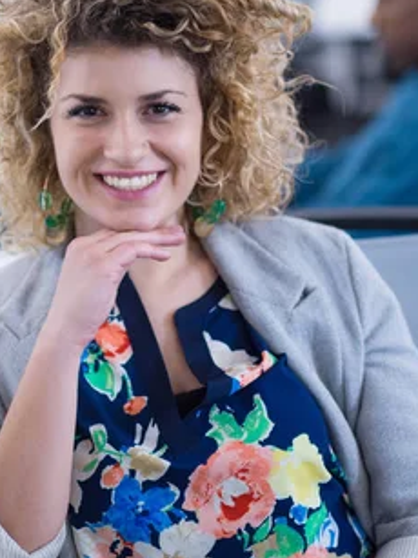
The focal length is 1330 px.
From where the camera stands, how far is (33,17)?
1.37m

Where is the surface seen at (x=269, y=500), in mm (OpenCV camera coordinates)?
(60, 219, 1324)

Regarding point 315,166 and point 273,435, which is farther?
point 315,166

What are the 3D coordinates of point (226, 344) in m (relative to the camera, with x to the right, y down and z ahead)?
(0.02, 0.07, 1.40)

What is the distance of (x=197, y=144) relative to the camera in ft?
4.48

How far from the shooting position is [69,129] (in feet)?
4.36

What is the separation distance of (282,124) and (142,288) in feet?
0.91

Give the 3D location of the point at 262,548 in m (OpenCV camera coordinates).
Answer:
(0.05, 0.26, 1.32)

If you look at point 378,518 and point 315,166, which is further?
point 315,166

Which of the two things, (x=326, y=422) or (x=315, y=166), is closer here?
(x=326, y=422)

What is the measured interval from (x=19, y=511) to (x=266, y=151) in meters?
0.49

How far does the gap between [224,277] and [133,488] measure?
25 centimetres

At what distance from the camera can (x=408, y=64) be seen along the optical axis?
2.52 m

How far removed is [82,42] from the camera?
1.32m

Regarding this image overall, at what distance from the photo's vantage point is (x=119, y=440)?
1.33 m

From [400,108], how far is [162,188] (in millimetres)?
1208

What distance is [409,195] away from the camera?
238 cm

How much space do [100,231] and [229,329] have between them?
0.18m

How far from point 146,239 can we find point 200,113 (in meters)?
0.16

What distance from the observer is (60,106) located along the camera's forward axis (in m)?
1.34

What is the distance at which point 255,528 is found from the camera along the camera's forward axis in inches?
51.9
